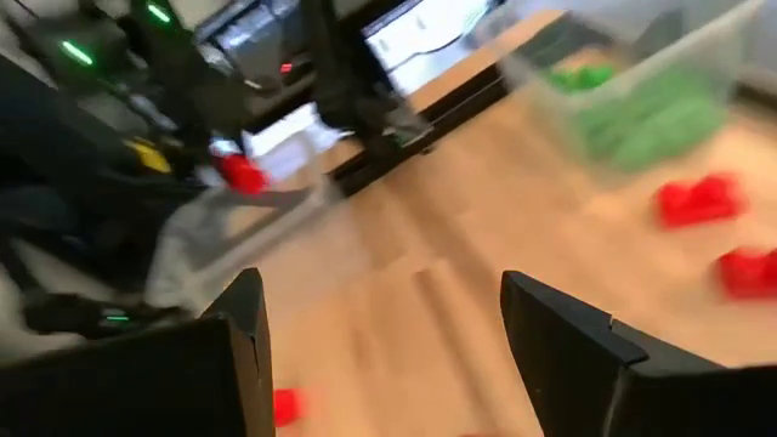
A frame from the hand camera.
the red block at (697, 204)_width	4 cm
